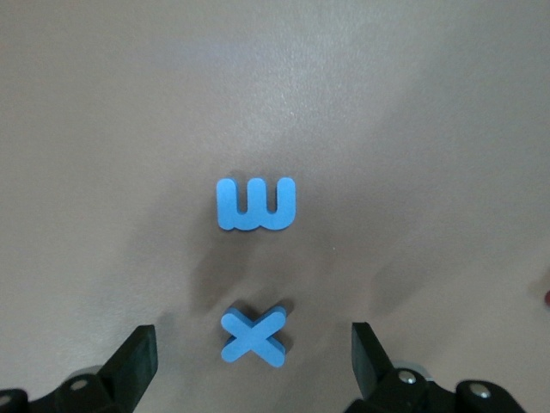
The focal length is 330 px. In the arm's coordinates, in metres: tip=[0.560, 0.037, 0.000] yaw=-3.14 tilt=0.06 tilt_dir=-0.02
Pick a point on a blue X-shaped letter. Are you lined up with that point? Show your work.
Blue X-shaped letter: pixel (253, 334)
Spot straight below the gripper: (254, 329)
Gap right in the image ≈ -0.001 m
Gap up in the image ≈ -0.001 m
Image right, in the arm's axes = (cos(yaw), sin(yaw)) = (cos(-3.14), sin(-3.14)) = (-1.000, -0.002)
Image up, in the arm's axes = (-sin(yaw), cos(yaw)) = (0.002, -1.000)
Move = gap right × image right + gap up × image up = -0.001 × (-1.000, -0.002) + (-0.001) × (0.002, -1.000) = (0.001, 0.001) m
Target = tip + move = (0.560, 0.037) + (0.001, 0.001) = (0.561, 0.038) m
Length of the move = √(0.001² + 0.001²) = 0.001 m
Lined up (within 0.02 m)? 0.001 < 0.02, so yes
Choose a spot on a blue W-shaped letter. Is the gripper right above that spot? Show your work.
Blue W-shaped letter: pixel (255, 204)
Spot straight below the gripper: (254, 329)
Gap right in the image ≈ 0.001 m
Gap up in the image ≈ 0.062 m
Image right, in the arm's axes = (cos(yaw), sin(yaw)) = (cos(-3.14), sin(-3.14)) = (-1.000, -0.002)
Image up, in the arm's axes = (-sin(yaw), cos(yaw)) = (0.002, -1.000)
Move = gap right × image right + gap up × image up = 0.001 × (-1.000, -0.002) + 0.062 × (0.002, -1.000) = (-0.001, -0.062) m
Target = tip + move = (0.560, 0.037) + (-0.001, -0.062) = (0.559, -0.025) m
Length of the move = √((-0.001)² + (-0.062)²) = 0.062 m
Lined up (within 0.02 m)? 0.062 ≥ 0.02, so no
